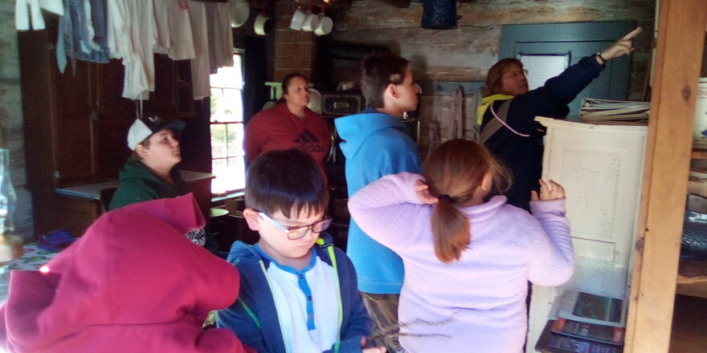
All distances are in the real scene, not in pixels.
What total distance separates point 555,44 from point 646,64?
631mm

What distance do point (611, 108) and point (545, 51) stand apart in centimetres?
232

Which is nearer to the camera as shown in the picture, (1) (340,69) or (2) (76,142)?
(2) (76,142)

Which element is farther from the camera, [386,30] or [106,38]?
[386,30]

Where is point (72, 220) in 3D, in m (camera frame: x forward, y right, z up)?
(3.05, -1.70, -0.27)

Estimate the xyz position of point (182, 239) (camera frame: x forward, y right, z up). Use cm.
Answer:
(83, -28, -10)

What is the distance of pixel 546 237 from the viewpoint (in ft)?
4.45

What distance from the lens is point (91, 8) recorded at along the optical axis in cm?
280

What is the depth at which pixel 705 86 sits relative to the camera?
134cm

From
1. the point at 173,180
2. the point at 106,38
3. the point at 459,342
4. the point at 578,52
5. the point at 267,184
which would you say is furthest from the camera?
the point at 578,52

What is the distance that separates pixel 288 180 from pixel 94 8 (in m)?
2.37

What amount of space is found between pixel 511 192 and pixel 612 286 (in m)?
0.66

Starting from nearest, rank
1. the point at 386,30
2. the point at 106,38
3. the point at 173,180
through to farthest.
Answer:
the point at 173,180 → the point at 106,38 → the point at 386,30

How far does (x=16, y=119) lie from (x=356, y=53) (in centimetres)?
263

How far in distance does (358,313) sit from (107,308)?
0.64 meters

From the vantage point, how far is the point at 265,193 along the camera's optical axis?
43.7 inches

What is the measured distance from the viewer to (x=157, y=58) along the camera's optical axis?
374cm

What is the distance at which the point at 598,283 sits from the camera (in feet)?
5.88

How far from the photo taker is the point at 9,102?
2986 mm

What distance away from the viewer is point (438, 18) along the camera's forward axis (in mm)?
3219

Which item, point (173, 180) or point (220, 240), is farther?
point (220, 240)

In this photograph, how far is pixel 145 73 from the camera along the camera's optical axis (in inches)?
123

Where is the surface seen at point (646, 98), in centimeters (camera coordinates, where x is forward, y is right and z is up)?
(232, 135, 36)
